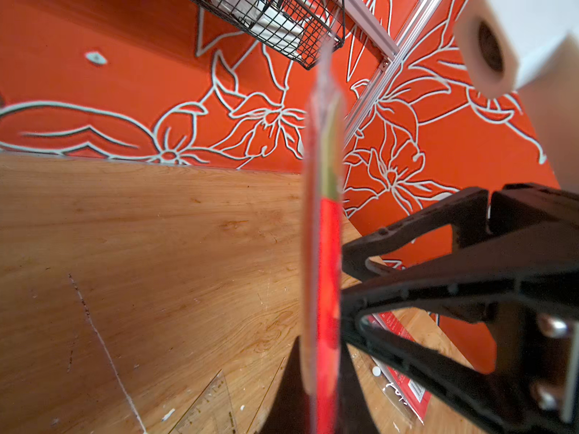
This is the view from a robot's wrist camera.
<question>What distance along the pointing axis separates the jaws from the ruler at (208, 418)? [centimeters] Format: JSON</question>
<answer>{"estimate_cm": 6.2}</answer>
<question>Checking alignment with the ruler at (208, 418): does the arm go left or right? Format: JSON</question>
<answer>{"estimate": "left"}</answer>
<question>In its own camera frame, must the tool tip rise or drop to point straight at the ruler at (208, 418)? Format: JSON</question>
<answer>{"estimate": "down"}</answer>
